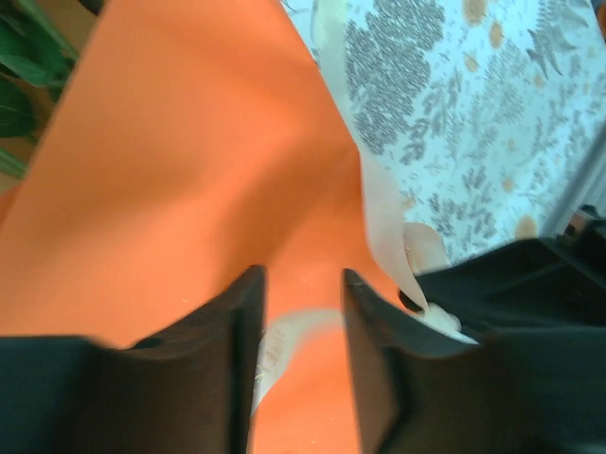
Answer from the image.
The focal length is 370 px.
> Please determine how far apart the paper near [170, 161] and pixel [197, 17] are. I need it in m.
0.07 metres
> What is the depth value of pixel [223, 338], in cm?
8 centimetres
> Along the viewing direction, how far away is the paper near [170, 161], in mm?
176 millimetres
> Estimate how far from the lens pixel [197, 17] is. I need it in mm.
169 millimetres
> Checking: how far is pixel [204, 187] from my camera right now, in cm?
19 centimetres
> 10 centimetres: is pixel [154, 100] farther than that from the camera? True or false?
true
